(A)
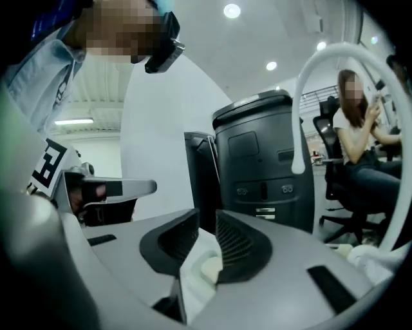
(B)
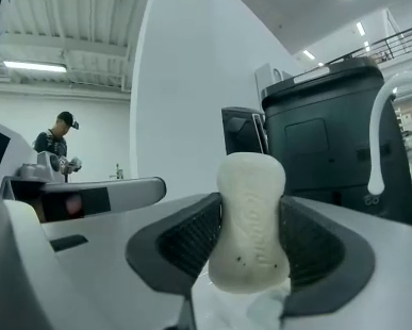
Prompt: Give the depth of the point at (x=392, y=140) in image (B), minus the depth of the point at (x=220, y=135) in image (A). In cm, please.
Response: -34.5 cm

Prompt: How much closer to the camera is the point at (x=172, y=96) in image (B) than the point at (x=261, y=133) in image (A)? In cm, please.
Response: 8.4 cm

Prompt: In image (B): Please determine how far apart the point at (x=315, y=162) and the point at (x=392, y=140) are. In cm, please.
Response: 27.2 cm

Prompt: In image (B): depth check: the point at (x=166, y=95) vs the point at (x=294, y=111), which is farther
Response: The point at (x=294, y=111)

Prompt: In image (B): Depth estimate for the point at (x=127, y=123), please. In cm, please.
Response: 372.9 cm

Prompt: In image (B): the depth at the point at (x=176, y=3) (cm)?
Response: 37.7 cm

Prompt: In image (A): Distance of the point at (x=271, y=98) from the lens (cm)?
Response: 41.9 cm

